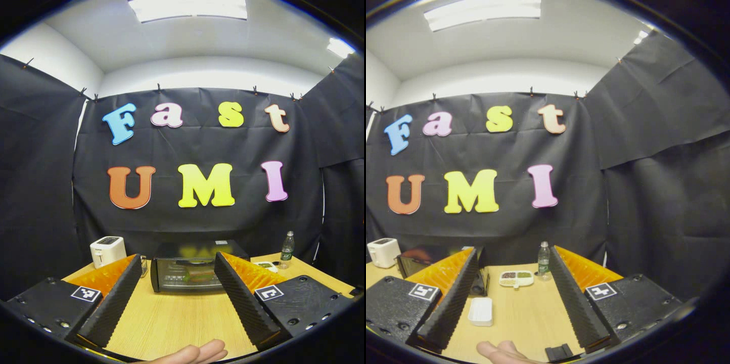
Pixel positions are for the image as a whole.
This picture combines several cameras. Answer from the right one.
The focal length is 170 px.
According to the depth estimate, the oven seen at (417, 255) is 419 mm from the camera.
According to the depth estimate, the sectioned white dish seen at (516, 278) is 619 mm from the camera.
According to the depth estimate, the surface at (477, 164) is 970 mm from the camera.
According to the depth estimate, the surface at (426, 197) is 818 mm from the camera.
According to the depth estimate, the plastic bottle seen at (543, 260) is 636 mm from the camera.
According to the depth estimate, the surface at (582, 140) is 1126 mm from the camera.
